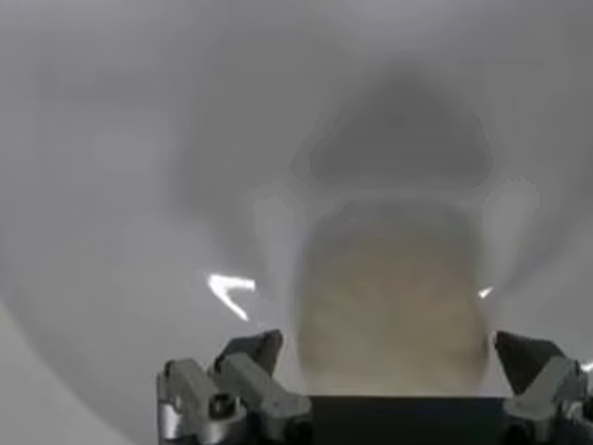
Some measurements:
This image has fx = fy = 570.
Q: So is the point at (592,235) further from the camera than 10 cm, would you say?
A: yes
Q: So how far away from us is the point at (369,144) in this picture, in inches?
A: ~9.9 in
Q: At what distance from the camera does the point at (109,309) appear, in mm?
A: ~267 mm
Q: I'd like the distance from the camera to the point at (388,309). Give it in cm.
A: ~25.5 cm
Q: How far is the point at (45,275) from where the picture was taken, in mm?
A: ~263 mm
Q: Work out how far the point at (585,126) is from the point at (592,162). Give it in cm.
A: ~1.7 cm
